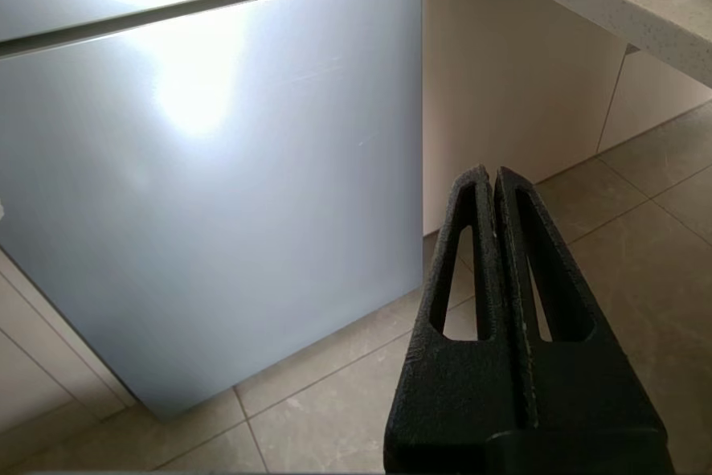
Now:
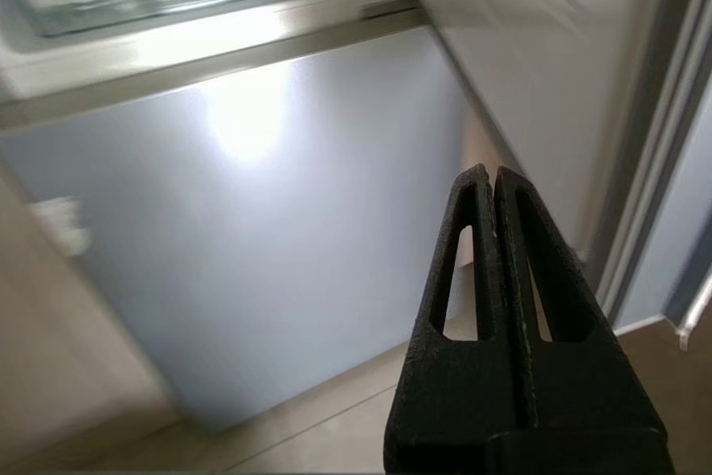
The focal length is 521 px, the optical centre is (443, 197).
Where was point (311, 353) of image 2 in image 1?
[270, 329]
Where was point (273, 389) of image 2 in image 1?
[229, 370]
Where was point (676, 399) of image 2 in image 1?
[641, 358]
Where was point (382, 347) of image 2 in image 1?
[344, 321]
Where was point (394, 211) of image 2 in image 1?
[353, 177]
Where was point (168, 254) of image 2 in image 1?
[104, 225]
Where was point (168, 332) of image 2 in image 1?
[110, 311]
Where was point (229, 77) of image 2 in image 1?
[162, 25]
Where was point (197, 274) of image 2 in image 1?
[139, 247]
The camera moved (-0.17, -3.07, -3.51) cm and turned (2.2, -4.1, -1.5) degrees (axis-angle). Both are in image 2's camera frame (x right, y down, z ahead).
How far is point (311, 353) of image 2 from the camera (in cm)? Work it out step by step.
In image 1: (270, 329)
Lens distortion: small
With the camera's turn undone = (270, 329) rotated by (-2.2, 4.1, 1.5) degrees = (305, 343)
Shift in y = 343 − 353 = -10 px
Pixels from centre = 343 − 197 = 146 px
Depth = (focal length × move down − pixels from centre × move ahead) ÷ shift = (521 × (-3.07) − 146 × (-3.51)) ÷ (-10) = (-1599.47 − (-512.46)) ÷ (-10) = -1087.01 ÷ (-10) = 108.7 cm
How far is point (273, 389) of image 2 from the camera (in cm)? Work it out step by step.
In image 1: (229, 370)
Lens distortion: small
With the camera's turn undone = (229, 370) rotated by (-2.2, 4.1, 1.5) degrees = (264, 382)
Shift in x = 264 − 273 = -9 px, too small to triangulate
Depth ≈ 109.0 cm
